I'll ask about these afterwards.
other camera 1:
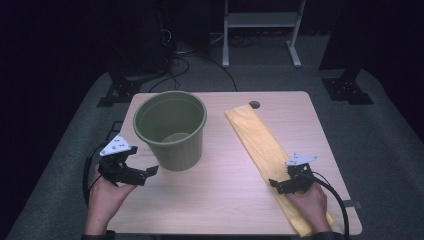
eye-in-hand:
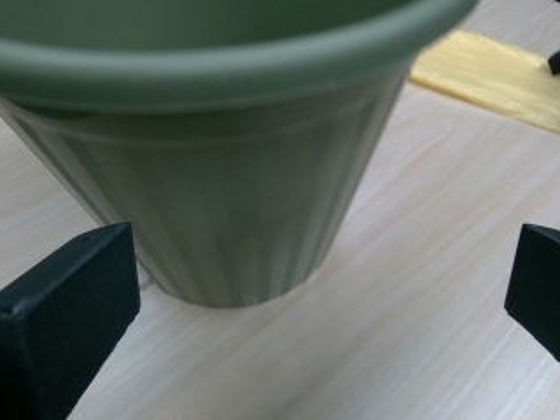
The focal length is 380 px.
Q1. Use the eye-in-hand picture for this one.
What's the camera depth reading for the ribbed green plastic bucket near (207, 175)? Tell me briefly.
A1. Maybe 12.3 centimeters.

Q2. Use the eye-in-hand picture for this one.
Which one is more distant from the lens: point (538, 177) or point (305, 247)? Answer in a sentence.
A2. Point (538, 177) is further away.

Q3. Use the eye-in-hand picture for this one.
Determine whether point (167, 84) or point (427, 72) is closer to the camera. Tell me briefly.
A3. Closer: point (167, 84)

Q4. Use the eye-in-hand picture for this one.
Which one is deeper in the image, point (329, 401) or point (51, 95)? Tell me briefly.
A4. Point (329, 401), I'd say.

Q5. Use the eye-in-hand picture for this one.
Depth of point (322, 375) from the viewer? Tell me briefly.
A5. Around 22.9 centimeters.

